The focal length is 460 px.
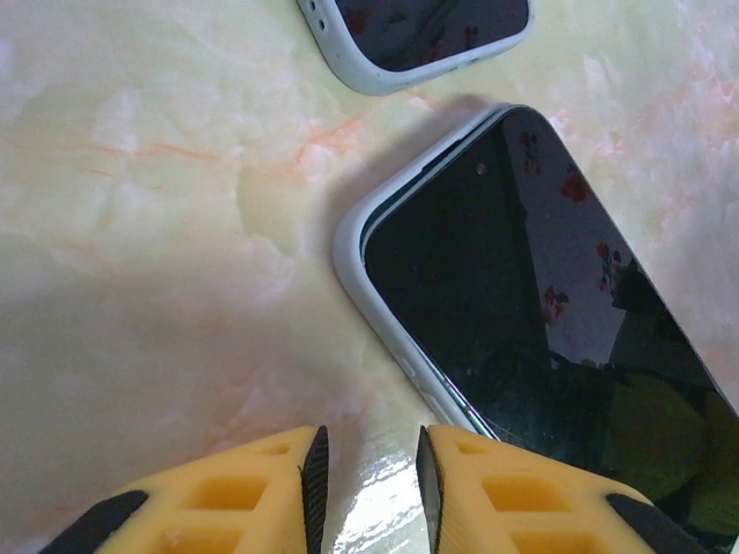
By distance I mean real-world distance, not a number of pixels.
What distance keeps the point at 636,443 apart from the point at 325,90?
127 mm

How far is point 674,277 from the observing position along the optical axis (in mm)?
182

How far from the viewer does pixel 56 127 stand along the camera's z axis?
7.9 centimetres

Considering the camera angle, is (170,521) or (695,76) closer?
(170,521)

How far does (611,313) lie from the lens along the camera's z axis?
12.8cm

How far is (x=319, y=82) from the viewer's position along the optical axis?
107mm

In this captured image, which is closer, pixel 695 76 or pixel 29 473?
pixel 29 473

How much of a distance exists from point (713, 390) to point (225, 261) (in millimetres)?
154

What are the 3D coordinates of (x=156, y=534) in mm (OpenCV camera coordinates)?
(-26, 31, 54)

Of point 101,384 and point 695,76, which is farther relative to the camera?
point 695,76

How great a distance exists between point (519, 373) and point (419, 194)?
0.050 m

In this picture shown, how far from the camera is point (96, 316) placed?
78mm

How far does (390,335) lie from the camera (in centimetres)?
10.2

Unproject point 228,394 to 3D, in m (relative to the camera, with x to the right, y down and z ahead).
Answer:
(-0.028, 0.023, 0.088)

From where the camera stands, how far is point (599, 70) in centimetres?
17.1

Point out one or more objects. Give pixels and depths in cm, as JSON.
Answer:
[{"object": "pale phone case", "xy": [346, 247], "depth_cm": 9.8}]

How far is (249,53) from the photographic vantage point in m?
0.099

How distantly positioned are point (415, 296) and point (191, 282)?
0.047 metres
